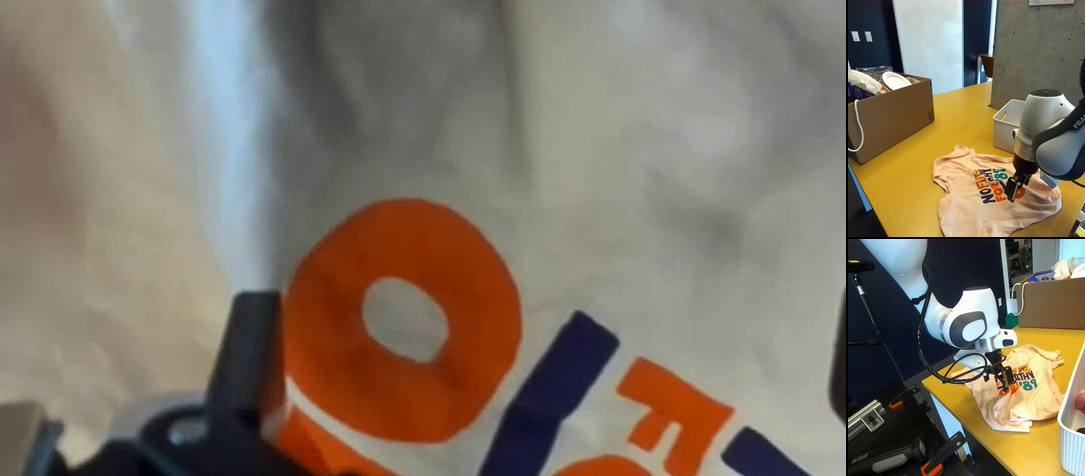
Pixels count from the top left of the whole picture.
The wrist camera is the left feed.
- Tell me if the shirt at (386, 81) is beyond 0.1 meters from the camera. Reply YES or NO.
= YES
- Which is further off, the point at (794, 217) or the point at (271, 335)?
= point at (794, 217)
- How far is the point at (119, 458) from the shirt at (386, 81)? I need it in meters. Roughly is fine. Number only.
= 0.09
- Looking at this photo, what's the depth of the point at (654, 101)? I need it in meters. Roughly is fine. Number only.
= 0.20
- How far is the point at (702, 9) from where the picture was taken? I need it in meters. Roughly is fine. Number only.
= 0.19
- Which is the closer of the two, the point at (119, 458) or the point at (264, 284)?
= point at (119, 458)
- How far are the point at (264, 284) and the point at (794, 217) from each other? I need it in meters. Roughly is fine. Number only.
= 0.11
- What's the range from the camera to the point at (551, 76)? I need it in meters. Roughly is fine. Number only.
= 0.19
